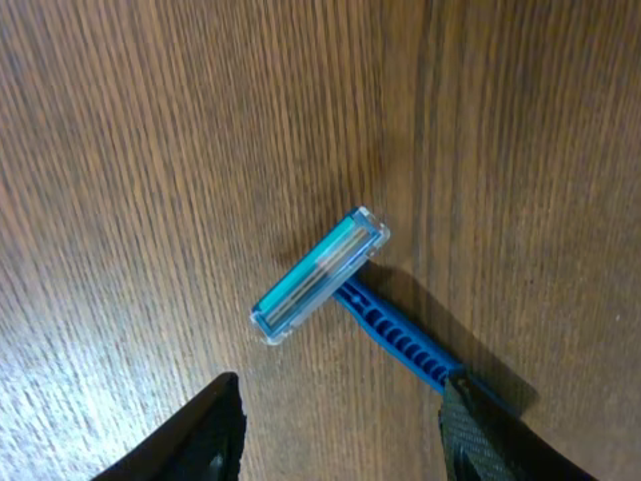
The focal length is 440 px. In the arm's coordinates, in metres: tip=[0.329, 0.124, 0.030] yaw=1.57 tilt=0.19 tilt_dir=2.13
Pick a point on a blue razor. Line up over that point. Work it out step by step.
Blue razor: at (322, 278)
Going straight down, the gripper lands at: (320, 302)
Error right in the image ≈ -0.001 m
Error up in the image ≈ 0.017 m
Image right, in the arm's axes = (cos(yaw), sin(yaw)) = (cos(1.57), sin(1.57)) = (0.001, 1.000)
Image up, in the arm's axes = (-sin(yaw), cos(yaw)) = (-1.000, 0.001)
Move = error right * image right + error up * image up = -0.001 * (0.001, 1.000) + 0.017 * (-1.000, 0.001) = (-0.017, -0.001) m
Goal = tip + move = (0.329, 0.124) + (-0.017, -0.001) = (0.312, 0.123) m
Distance to move = sqrt((-0.017)^2 + (-0.001)^2) = 0.017 m
Lined up already (within 0.02 m)? 0.017 < 0.02, so yes
